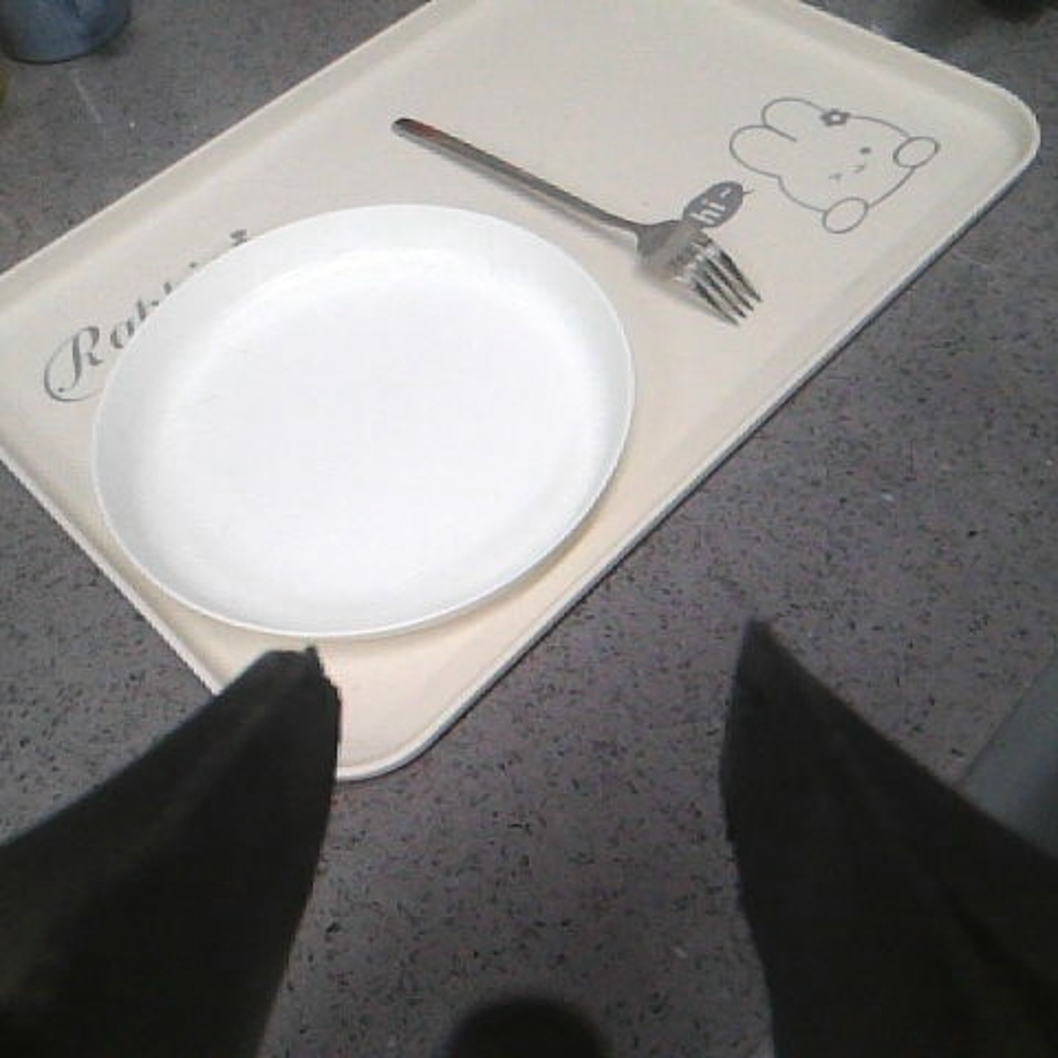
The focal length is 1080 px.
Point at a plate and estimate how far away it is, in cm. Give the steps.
Position in the image: (364, 419)
Opposite edges: (98, 422), (629, 422)
Span in the image = 629 − 98 = 531 px
Real span ≈ 18.0 cm
Depth = focal length × real span / span in the image = 1080 × 18.0 / 531 = 36.6 cm
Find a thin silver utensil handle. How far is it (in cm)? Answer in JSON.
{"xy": [408, 126], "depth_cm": 47.2}
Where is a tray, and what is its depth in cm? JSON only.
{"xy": [834, 153], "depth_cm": 44.1}
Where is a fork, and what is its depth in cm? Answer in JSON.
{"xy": [677, 252], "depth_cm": 39.7}
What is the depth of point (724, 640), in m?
0.33
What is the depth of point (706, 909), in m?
0.28
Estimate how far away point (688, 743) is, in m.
0.31
